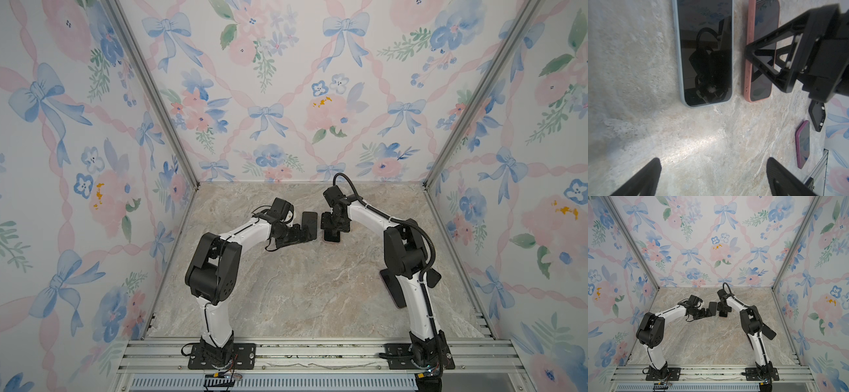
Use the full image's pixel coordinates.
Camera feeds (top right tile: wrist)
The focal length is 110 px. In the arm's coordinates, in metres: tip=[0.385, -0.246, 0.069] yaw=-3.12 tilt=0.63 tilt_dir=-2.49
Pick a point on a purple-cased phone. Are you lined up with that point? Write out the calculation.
Purple-cased phone: pixel (803, 144)
Spot straight below the gripper: (690, 137)
Error right in the picture ~ 0.361 m
Error up in the picture ~ -0.102 m
Picture right, in the arm's axes = (cos(yaw), sin(yaw)) = (cos(-3.12), sin(-3.12)) = (-1.000, -0.022)
Picture up, in the arm's axes = (-sin(yaw), cos(yaw)) = (0.022, -1.000)
Move = error right * picture right + error up * picture up = 0.361 * (-1.000, -0.022) + (-0.102) * (0.022, -1.000) = (-0.363, 0.094) m
New position = tip + move = (0.385, -0.246) + (-0.363, 0.094) = (0.022, -0.152) m
Length of the move = sqrt((-0.363)**2 + 0.094**2) = 0.375 m
Lined up (within 0.02 m)? 0.375 >= 0.02, so no
